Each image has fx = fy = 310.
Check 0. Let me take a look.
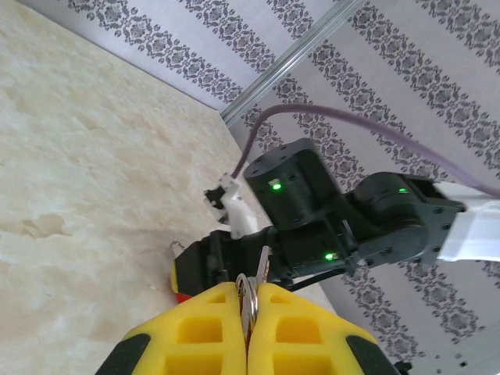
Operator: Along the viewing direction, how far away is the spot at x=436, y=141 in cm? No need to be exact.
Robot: 70 cm
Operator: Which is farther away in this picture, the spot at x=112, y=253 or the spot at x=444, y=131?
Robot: the spot at x=444, y=131
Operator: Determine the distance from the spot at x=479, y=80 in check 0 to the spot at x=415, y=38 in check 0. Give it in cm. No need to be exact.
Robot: 18 cm
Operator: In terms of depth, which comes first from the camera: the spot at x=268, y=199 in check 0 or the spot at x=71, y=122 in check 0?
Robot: the spot at x=268, y=199 in check 0
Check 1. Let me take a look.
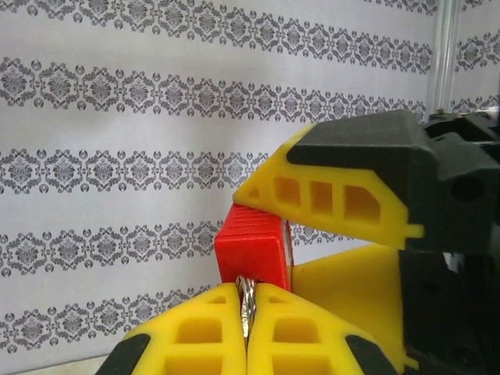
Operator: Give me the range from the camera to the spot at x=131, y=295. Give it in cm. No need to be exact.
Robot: 57 cm
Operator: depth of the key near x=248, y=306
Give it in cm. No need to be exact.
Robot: 8 cm
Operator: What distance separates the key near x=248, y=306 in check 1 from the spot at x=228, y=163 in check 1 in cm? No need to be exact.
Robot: 53 cm
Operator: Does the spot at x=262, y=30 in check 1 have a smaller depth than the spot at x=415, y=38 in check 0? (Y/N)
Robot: Y
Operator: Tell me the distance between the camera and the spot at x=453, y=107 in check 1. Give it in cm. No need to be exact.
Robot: 73 cm
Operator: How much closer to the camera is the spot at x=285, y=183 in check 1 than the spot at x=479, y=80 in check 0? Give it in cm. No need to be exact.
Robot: 57 cm
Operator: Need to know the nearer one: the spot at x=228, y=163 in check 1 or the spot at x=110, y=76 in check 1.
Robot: the spot at x=110, y=76 in check 1
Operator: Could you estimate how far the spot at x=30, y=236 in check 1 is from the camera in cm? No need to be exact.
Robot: 49 cm
